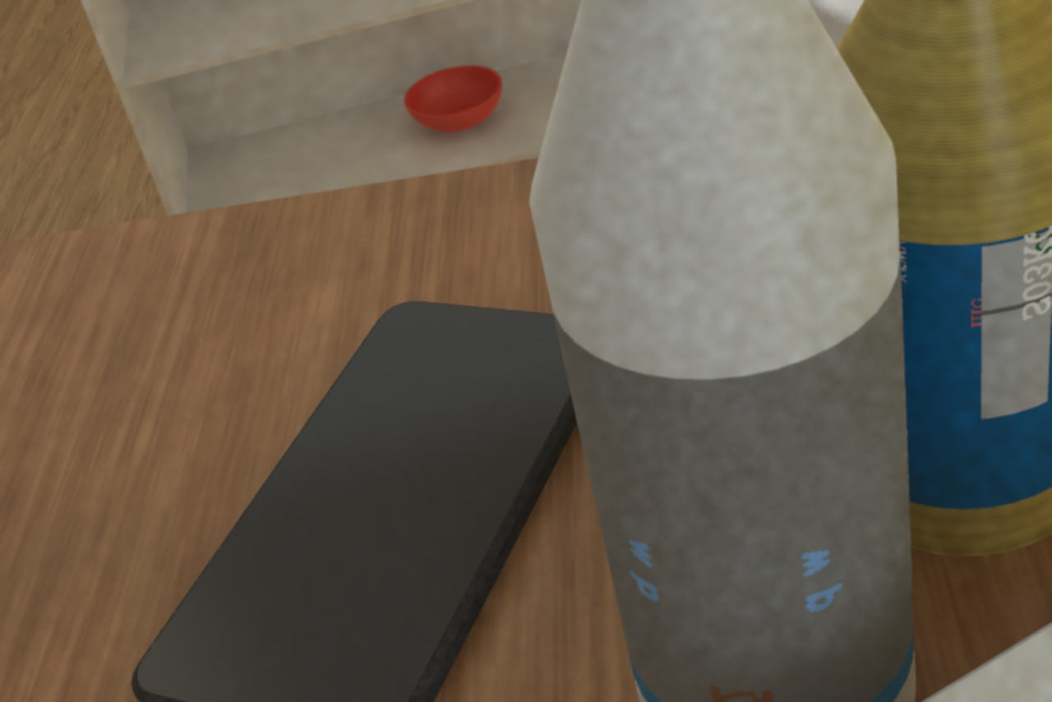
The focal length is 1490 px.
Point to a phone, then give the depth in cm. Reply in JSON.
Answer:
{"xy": [378, 519], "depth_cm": 36.3}

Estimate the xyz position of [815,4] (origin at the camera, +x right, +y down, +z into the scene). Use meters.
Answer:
(0.300, -0.358, 1.539)

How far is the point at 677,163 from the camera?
20.8 cm

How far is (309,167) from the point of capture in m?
1.47

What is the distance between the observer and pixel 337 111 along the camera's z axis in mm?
1553

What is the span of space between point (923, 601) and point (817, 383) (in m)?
0.12

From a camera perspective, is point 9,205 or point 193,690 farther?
point 9,205

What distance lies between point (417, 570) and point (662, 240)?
0.515 ft

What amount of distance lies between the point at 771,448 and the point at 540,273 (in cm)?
21.8

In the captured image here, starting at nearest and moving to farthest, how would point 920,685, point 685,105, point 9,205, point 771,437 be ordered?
point 685,105 → point 771,437 → point 920,685 → point 9,205

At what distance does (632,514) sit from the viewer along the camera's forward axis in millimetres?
254

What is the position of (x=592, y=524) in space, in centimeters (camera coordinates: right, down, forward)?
(1.6, 4.2, 35.9)

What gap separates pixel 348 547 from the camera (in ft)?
1.17

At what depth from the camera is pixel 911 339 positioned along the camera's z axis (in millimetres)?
296

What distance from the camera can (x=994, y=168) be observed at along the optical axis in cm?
26.8

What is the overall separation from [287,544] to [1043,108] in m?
0.20

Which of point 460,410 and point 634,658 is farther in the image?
point 460,410

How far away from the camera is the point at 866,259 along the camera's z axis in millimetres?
221
